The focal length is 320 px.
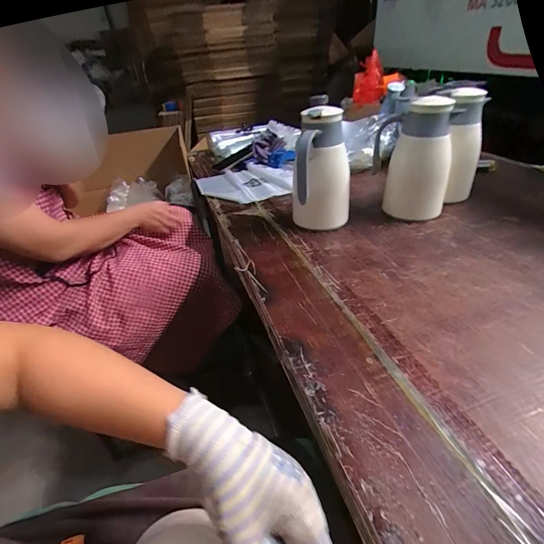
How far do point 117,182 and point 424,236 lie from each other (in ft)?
4.23

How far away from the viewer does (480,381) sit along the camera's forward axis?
0.41m

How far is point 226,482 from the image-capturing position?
0.23m

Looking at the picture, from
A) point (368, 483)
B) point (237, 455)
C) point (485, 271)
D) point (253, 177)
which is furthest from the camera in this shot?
point (253, 177)

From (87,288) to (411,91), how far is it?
3.883ft

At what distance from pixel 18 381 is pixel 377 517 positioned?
0.34 metres

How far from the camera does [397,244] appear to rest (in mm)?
692

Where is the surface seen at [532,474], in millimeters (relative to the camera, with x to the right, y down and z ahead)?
(267, 207, 323)

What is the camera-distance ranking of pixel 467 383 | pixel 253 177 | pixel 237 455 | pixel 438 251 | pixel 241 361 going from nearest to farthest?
1. pixel 237 455
2. pixel 467 383
3. pixel 438 251
4. pixel 253 177
5. pixel 241 361

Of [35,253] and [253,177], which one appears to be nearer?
[35,253]

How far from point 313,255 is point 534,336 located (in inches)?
15.24

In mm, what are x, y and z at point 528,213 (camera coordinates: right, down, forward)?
(617, -142, 761)

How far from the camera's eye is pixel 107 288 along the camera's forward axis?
73.6 cm

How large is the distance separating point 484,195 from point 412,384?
2.213ft

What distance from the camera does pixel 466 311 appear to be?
1.689 ft

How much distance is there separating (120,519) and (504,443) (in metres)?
0.44

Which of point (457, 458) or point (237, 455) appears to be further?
point (457, 458)

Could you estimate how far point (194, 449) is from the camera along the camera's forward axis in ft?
0.79

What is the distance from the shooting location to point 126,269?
29.85 inches

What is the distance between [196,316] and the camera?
2.829 feet

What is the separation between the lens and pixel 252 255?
0.70 metres

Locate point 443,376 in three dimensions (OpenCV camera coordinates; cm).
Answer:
(22.8, 13.9, 42.0)

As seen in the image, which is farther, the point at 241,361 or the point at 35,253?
the point at 241,361
